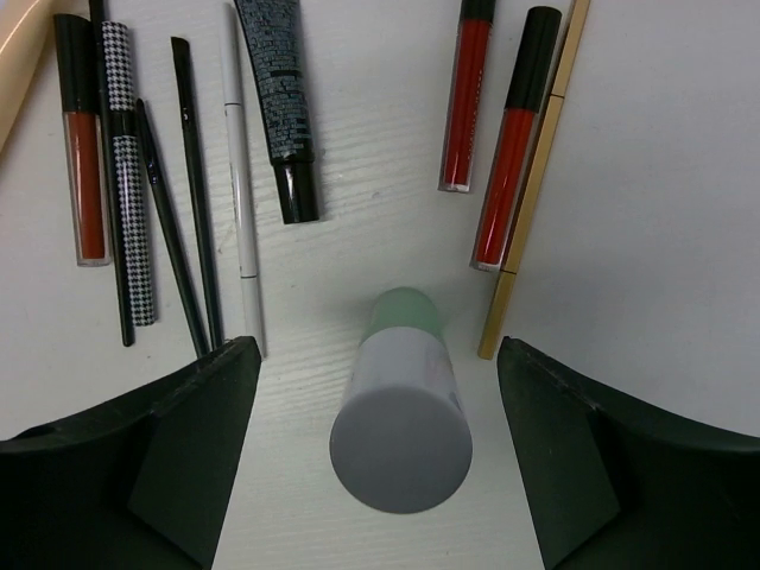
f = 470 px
Question: how much further does the gripper need to advance to be level with the checked tube located at (125, 179)
Measure in centimeters. A rough figure will do. Reply in plain English.
Answer: Projected onto the approach axis, the distance from the fingertips to the checked tube located at (125, 179) comes to 8 centimeters.

Question: What's the fingertip-to-target distance if the target is the gold stick located at (534, 191) (centimeters)? A rough figure will do. Reply in plain English.
Answer: Measured at the fingertips, my distance to the gold stick located at (534, 191) is 10 centimeters.

Question: aligned with the white pencil located at (241, 154) within 3 centimeters? True or false?
Answer: false

Question: am I lined up on the black tube located at (280, 107) to within 2 centimeters
True or false?
Answer: false

Question: Pick whichever of the white-and-green bottle located at (401, 428) and the orange-red tube located at (81, 154) is closer to the fingertips. Reply in plain English.
Answer: Between the orange-red tube located at (81, 154) and the white-and-green bottle located at (401, 428), the end-of-arm tool is nearest to the white-and-green bottle.

Question: State the lateral offset of the checked tube located at (125, 179) with respect to the gripper tips. Measure in centimeters. A rough figure will do. Reply in plain English.
Answer: Relative to the jaws, the side-to-side position of the checked tube located at (125, 179) is 11 centimeters to the left.

Question: Is the black tube located at (280, 107) still farther away than 5 centimeters along the line the tool tip is pointing? True or false?
Answer: true

